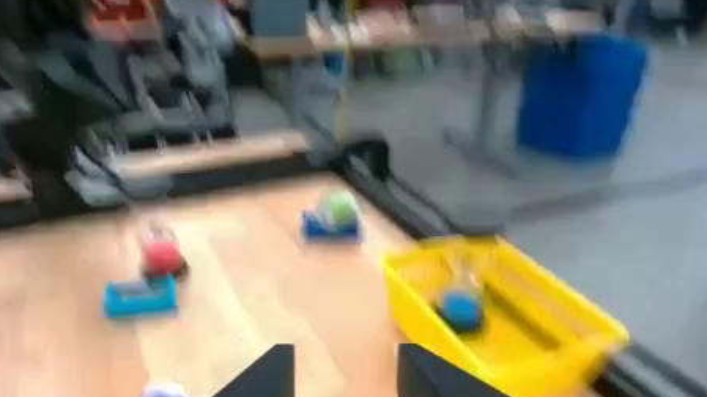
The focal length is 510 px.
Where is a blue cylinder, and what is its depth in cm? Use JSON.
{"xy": [584, 76], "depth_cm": 251.4}
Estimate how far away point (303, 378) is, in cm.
38.8
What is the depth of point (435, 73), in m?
4.150
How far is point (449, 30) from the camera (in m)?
2.223
